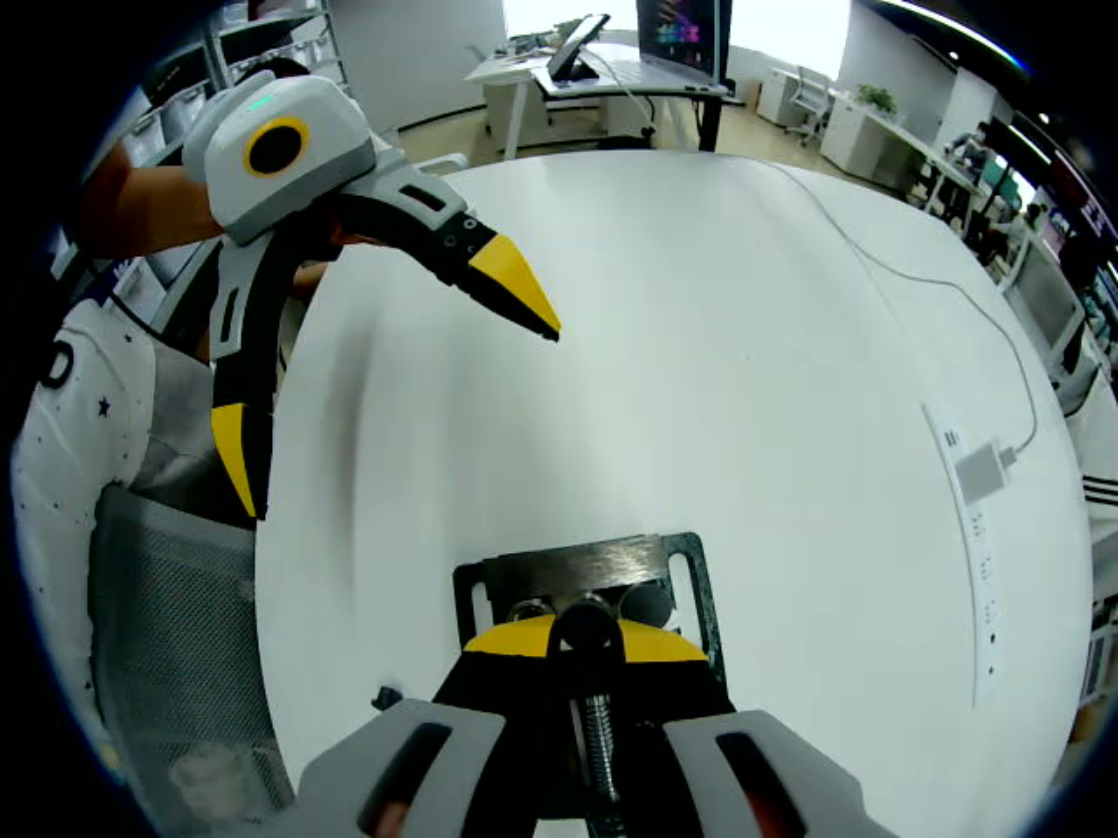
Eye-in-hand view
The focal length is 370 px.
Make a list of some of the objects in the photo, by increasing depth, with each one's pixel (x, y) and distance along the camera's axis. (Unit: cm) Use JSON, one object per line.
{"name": "small black plastic part", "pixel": [386, 697], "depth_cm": 15.4}
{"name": "white office desk", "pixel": [725, 369], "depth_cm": 24.1}

